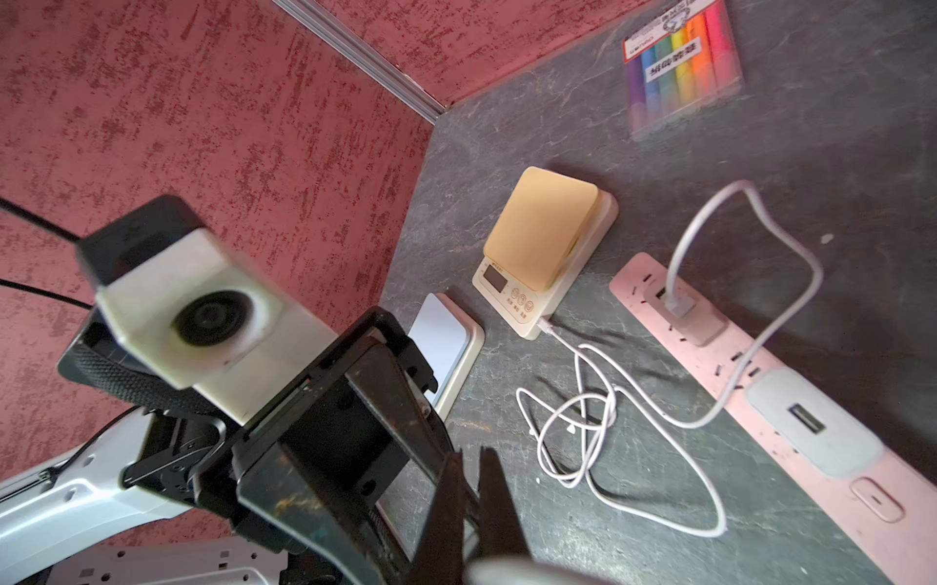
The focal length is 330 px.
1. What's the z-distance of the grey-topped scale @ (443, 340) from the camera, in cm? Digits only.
46.8
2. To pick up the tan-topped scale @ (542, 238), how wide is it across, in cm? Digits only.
17.5
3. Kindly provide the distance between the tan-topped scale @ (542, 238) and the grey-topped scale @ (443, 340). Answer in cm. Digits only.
19.2
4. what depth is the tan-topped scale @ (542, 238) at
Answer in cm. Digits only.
38.2
